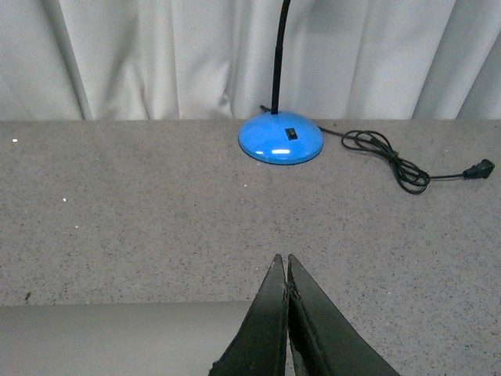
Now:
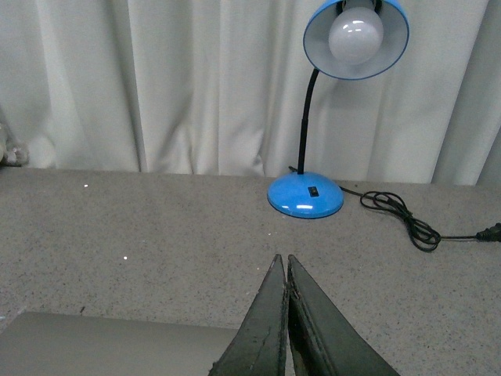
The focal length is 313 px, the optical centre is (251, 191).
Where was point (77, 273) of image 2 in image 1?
[16, 251]
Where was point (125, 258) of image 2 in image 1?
[76, 227]
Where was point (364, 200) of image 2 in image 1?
[345, 140]
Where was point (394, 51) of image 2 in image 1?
out of view
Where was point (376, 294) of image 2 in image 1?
[368, 245]
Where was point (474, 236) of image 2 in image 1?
[461, 174]
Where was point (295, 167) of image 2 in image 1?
[268, 106]
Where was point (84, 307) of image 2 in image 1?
[29, 293]
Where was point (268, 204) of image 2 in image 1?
[241, 150]
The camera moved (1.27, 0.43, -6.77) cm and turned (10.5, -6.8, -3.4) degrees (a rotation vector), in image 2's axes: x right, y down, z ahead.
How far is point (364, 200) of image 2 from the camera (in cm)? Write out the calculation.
Same point in image 1: (345, 140)
Lens distortion: small
Without the rotation = (345, 140) rotated by (-10.5, 6.8, 3.4) degrees = (387, 204)
Disparity in x = 387 - 364 = 23 px
Pixels from centre = 387 - 251 = 136 px
Depth = (focal length × move right - pixels from centre × move ahead) / disparity = (313 × 1.27 - 136 × (-6.77)) / 23 = (397.51 - (-920.72)) / 23 = 1318.23 / 23 = 57.3 cm
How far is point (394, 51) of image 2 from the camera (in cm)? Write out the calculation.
Same point in image 1: out of view, so can't triangulate
Depth by eye ≈ 35.8 cm
